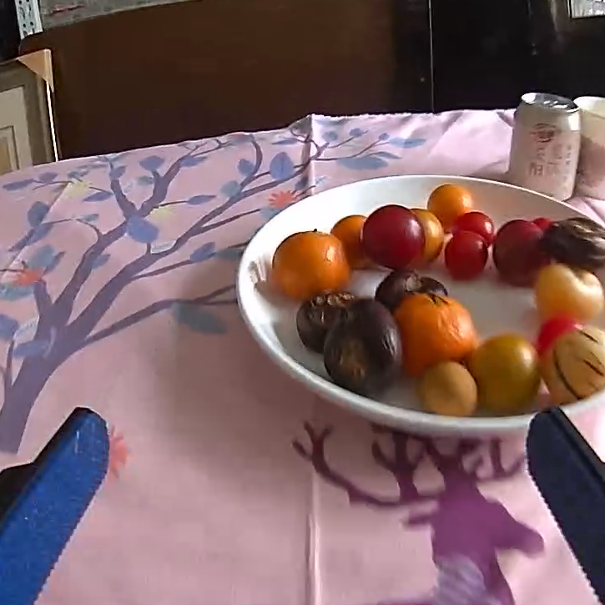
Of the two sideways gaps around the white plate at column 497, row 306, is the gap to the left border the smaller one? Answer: no
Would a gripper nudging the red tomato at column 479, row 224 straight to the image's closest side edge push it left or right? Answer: right
